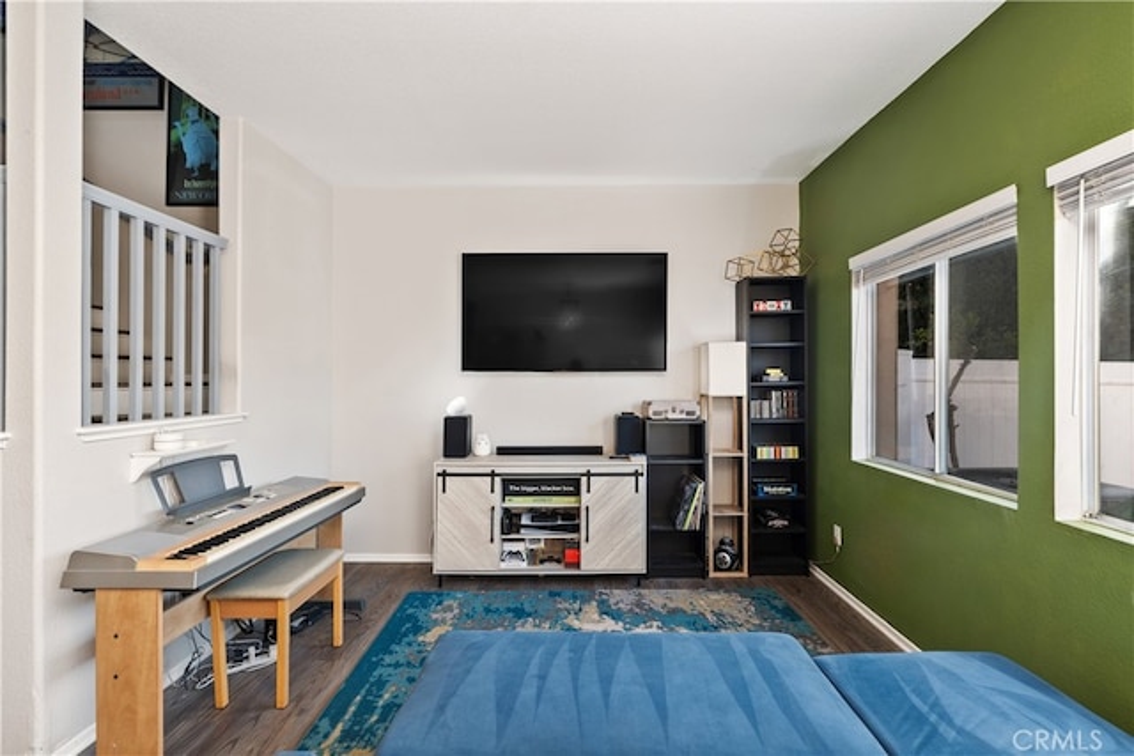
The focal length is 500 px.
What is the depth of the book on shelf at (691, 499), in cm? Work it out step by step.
Endpoints: (696, 475), (686, 531)
Physical span ≈ 36.7 cm
Span in the image = √((696 − 686)² + (531 − 475)²) = 57 px
Depth = focal length × physical span / span in the image = 500 × 36.7 / 57 = 321.9 cm
